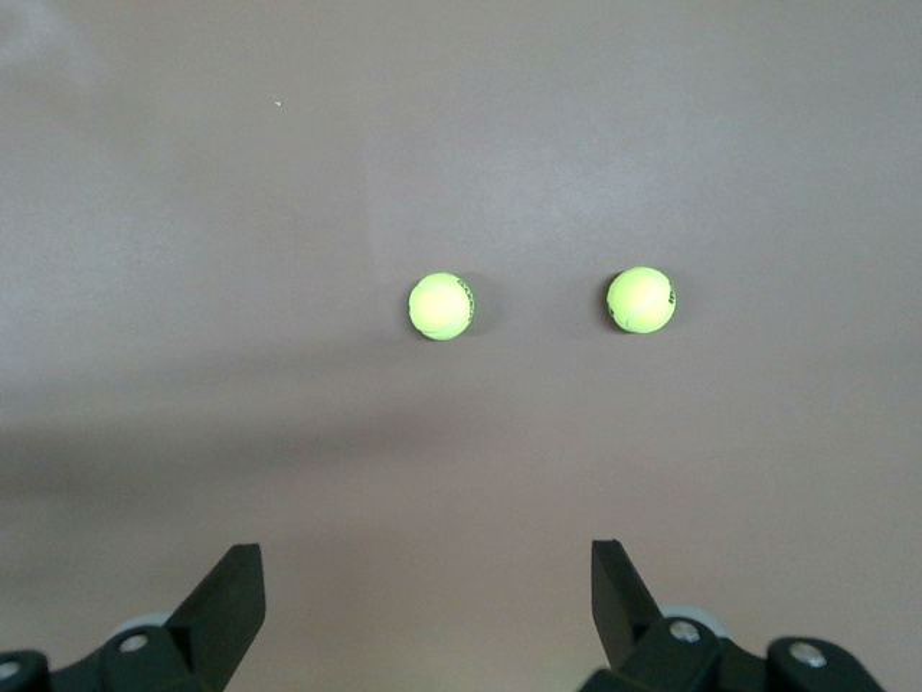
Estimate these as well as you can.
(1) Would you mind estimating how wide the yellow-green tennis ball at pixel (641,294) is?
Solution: ~6.6 cm
